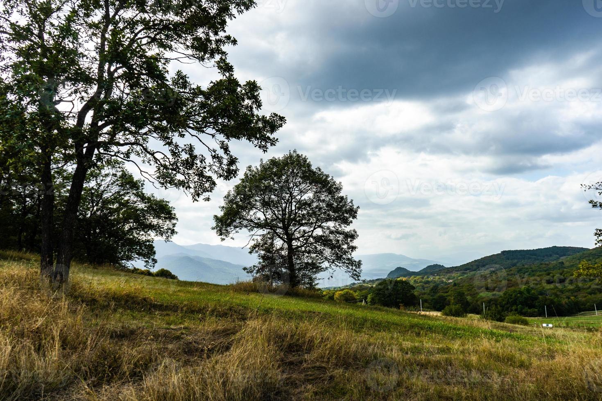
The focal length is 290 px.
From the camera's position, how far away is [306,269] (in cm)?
2581

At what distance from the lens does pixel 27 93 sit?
7.16 metres

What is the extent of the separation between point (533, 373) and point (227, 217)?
22526 millimetres

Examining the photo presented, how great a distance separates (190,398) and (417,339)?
7.62 m

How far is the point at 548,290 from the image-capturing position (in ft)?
244

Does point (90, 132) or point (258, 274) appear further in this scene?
point (258, 274)

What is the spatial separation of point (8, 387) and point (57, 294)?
447 cm

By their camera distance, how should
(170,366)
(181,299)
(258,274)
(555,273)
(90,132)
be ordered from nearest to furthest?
1. (170,366)
2. (90,132)
3. (181,299)
4. (258,274)
5. (555,273)

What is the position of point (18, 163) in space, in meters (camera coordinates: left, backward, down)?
(8.97, -9.33, -1.16)

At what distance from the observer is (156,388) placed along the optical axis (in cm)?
387

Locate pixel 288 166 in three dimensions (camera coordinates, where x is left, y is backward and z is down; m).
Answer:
(1.08, -26.27, -3.02)

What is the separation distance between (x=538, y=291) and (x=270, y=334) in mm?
88856

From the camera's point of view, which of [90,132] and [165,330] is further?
[90,132]

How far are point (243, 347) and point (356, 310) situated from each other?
12.8m

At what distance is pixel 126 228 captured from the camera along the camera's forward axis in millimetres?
34281

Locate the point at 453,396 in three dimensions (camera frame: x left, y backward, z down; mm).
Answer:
(-2369, -4547, 3035)

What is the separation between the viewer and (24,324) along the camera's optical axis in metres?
5.16

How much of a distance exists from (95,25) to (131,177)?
2734cm

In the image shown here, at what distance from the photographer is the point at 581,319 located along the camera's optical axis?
45719 millimetres

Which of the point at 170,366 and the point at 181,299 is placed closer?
the point at 170,366

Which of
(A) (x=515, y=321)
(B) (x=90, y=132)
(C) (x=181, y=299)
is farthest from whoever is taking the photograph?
(A) (x=515, y=321)

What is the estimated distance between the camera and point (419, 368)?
5.84 m

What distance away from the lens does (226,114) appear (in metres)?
9.99
